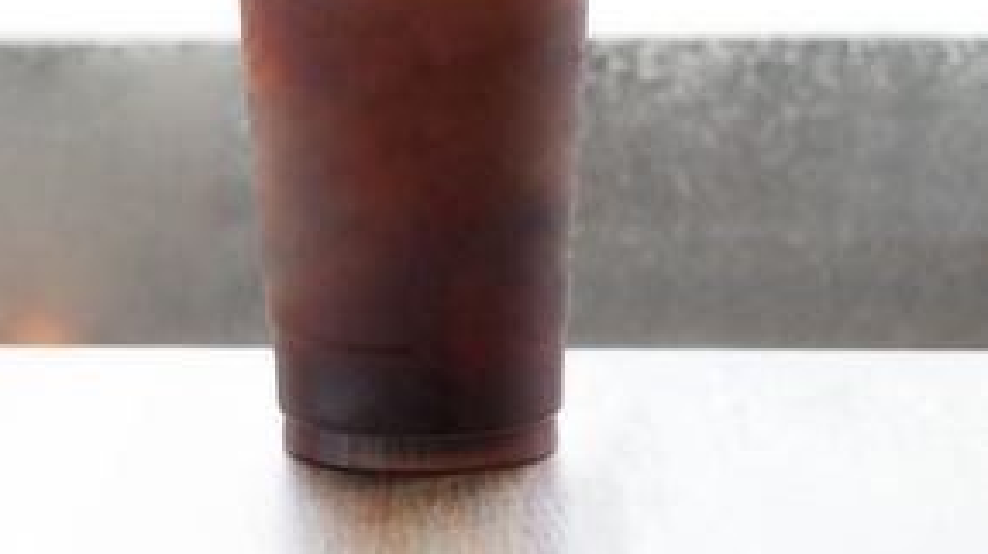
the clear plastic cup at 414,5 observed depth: 0.95 m
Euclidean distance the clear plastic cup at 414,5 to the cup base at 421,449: 0.09 m
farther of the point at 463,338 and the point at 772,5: the point at 772,5
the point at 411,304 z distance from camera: 0.96 m
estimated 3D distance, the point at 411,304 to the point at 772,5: 0.30 m
